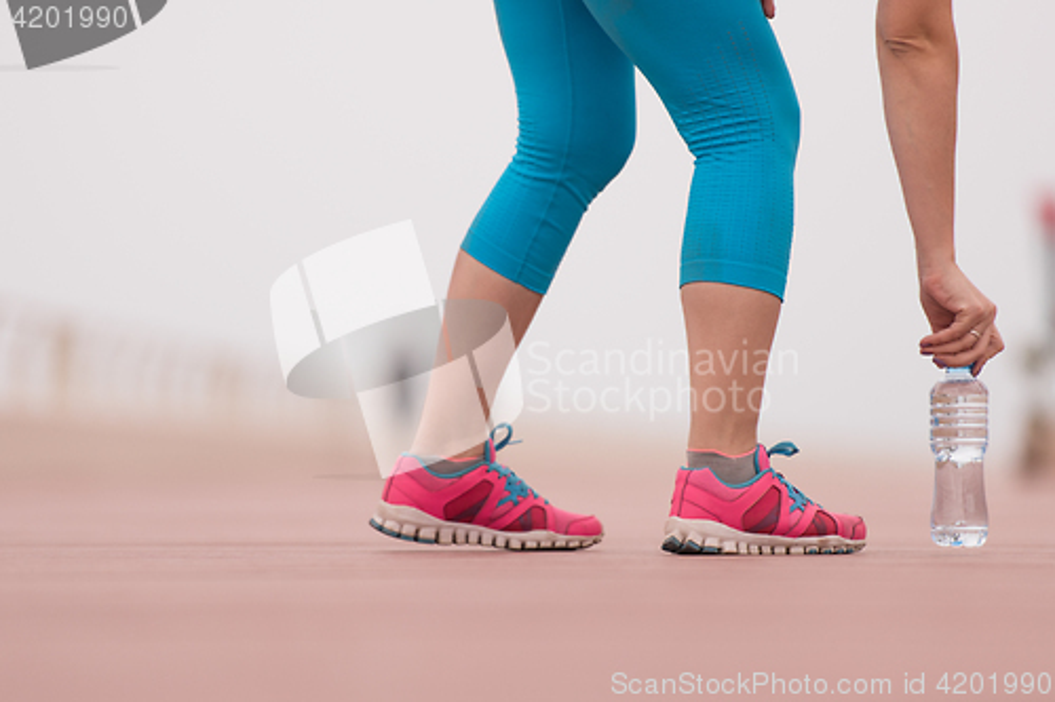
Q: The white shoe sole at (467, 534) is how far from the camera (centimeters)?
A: 179.1cm.
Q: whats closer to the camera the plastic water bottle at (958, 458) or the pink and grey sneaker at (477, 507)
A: The pink and grey sneaker.
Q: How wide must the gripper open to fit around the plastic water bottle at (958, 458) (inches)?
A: 2.3in.
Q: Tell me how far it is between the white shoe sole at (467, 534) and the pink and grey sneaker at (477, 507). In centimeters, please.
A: 3.2cm.
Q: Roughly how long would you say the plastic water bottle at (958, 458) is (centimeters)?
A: 22.1cm.
